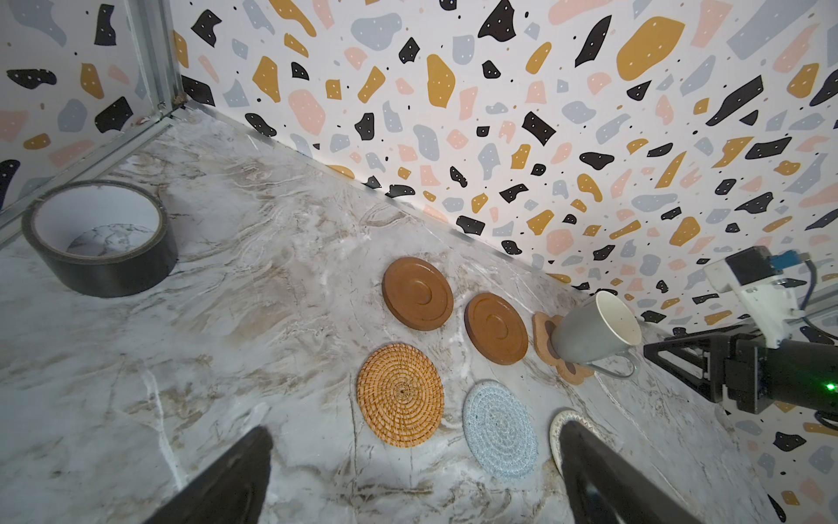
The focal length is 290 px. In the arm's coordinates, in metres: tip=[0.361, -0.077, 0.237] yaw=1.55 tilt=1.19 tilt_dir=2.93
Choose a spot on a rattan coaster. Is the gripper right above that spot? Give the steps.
Rattan coaster: pixel (400, 384)
Going straight down, the gripper lands at: (301, 503)
Offset right in the image ≈ 0.086 m
Offset up in the image ≈ 0.106 m
Image right, in the arm's axes = (cos(yaw), sin(yaw)) = (cos(1.55), sin(1.55)) = (0.021, 1.000)
Image up, in the arm's axes = (-sin(yaw), cos(yaw)) = (-1.000, 0.021)
Move = offset right × image right + offset up × image up = 0.086 × (0.021, 1.000) + 0.106 × (-1.000, 0.021) = (-0.104, 0.088) m
Target = tip + move = (0.361, -0.077) + (-0.104, 0.088) = (0.257, 0.011) m
Length of the move = √((-0.104)² + 0.088²) = 0.136 m
Lined up (within 0.02 m)? 0.136 ≥ 0.02, so no
